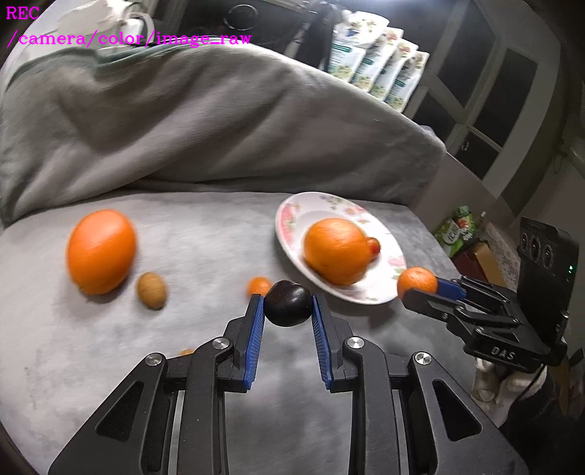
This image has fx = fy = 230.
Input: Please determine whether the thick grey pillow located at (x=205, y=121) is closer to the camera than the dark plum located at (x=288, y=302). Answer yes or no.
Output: No.
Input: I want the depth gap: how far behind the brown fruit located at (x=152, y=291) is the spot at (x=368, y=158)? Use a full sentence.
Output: The spot at (x=368, y=158) is farther from the camera than the brown fruit located at (x=152, y=291) by 8.3 inches.
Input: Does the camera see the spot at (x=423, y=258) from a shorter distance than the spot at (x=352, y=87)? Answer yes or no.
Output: No.
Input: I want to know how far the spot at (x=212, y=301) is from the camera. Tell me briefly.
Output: The scene depth at the spot at (x=212, y=301) is 7.3 inches.
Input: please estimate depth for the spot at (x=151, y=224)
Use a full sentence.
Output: From where the picture was taken, the spot at (x=151, y=224) is about 8.4 inches away.
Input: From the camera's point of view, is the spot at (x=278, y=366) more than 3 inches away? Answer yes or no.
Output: Yes.
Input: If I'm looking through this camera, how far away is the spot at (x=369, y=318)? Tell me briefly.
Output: The scene depth at the spot at (x=369, y=318) is 9.0 inches.
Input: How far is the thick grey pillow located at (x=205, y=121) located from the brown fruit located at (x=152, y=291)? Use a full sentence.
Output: From the thick grey pillow located at (x=205, y=121) to the brown fruit located at (x=152, y=291) it is 7.3 inches.
